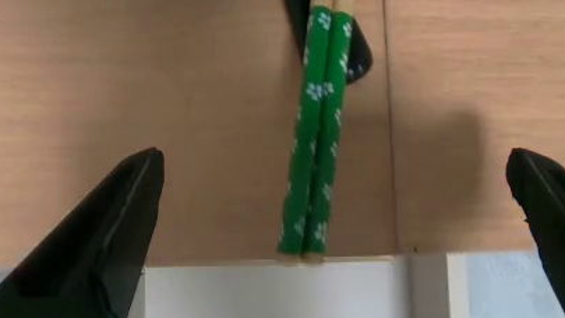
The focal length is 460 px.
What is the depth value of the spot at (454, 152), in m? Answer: It's about 0.142 m away.
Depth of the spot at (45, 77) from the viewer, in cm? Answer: Maybe 14.9 cm.
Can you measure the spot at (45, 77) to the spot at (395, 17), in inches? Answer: 4.5 in
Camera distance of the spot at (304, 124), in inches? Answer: 5.3 in, roughly.
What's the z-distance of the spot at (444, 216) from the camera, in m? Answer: 0.139 m from the camera.
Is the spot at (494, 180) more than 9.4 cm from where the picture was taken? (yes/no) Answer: yes
